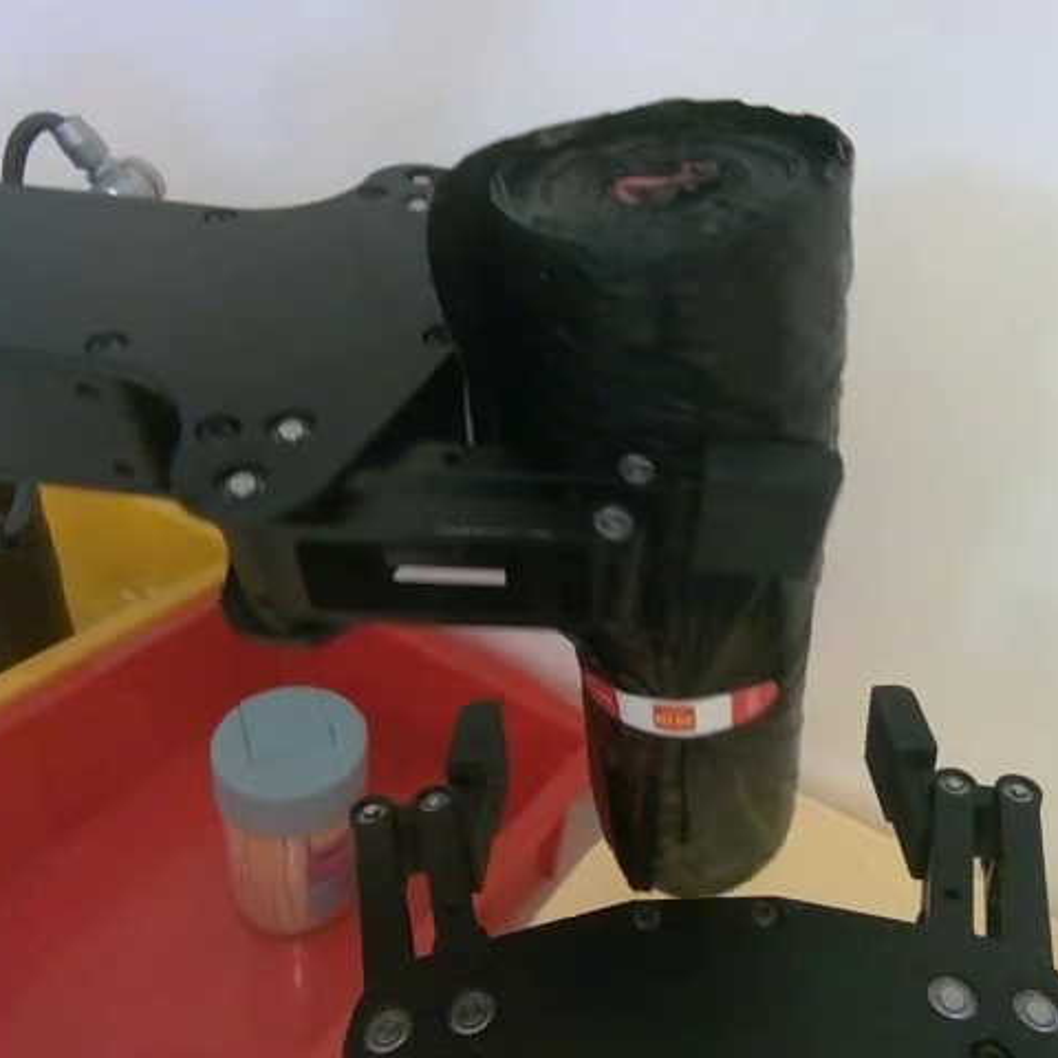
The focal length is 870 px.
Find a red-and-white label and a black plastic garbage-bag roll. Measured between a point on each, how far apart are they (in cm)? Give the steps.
Red-and-white label: pixel (677, 717), depth ≈ 13.3 cm
Black plastic garbage-bag roll: pixel (642, 265), depth ≈ 8.8 cm
Offset across the image ≈ 5.6 cm
Depth offset = 13.3 - 8.8 = 4.5 cm
Total distance = √(offset across the image² + depth offset²) = √(5.6² + 4.5²) = 7.2 cm
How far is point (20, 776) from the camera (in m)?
0.297
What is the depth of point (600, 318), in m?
0.093
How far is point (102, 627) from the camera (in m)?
0.328
